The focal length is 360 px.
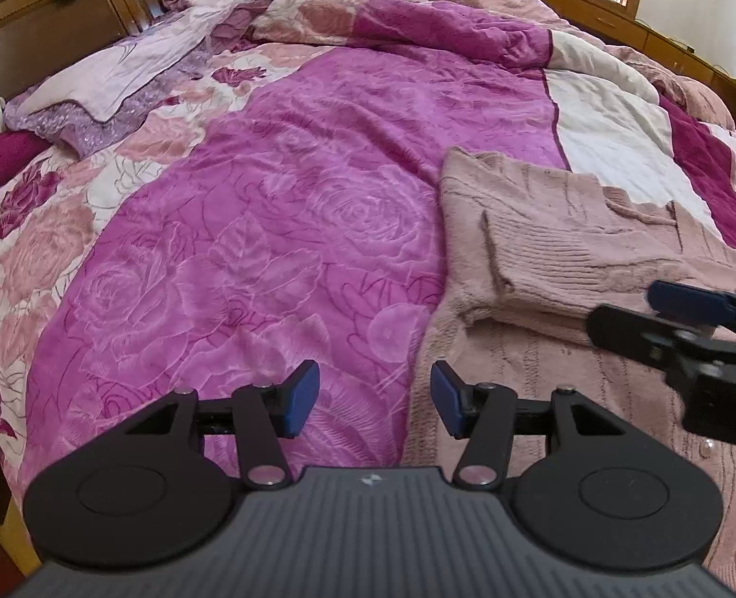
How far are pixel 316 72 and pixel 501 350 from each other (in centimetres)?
51.2

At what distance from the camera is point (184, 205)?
0.26 m

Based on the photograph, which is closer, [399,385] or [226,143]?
[399,385]

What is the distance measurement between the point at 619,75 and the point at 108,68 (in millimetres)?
934

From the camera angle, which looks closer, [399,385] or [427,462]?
[427,462]

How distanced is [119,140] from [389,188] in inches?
13.91

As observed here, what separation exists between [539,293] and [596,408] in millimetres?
124

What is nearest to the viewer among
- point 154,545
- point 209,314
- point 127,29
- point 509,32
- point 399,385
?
point 154,545

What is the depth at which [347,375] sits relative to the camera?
0.19m

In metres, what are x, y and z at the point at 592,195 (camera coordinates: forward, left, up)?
(0.310, -0.235, 0.106)

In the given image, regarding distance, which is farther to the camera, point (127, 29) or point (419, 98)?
point (127, 29)

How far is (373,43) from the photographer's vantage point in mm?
563

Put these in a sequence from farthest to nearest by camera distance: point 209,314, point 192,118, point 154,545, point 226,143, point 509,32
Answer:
point 509,32
point 192,118
point 226,143
point 209,314
point 154,545

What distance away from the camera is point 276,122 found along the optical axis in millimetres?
341

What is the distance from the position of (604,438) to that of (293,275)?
19.5cm

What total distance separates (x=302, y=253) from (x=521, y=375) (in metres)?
0.16

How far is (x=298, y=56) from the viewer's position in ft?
1.76

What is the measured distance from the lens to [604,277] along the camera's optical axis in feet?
0.69

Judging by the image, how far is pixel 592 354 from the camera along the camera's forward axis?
0.653ft

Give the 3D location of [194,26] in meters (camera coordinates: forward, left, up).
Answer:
(0.473, 0.337, 0.517)

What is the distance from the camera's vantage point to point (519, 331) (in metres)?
0.21

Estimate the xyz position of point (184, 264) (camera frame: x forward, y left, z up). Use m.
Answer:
(0.226, 0.129, 0.023)

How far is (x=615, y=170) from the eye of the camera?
0.37 m
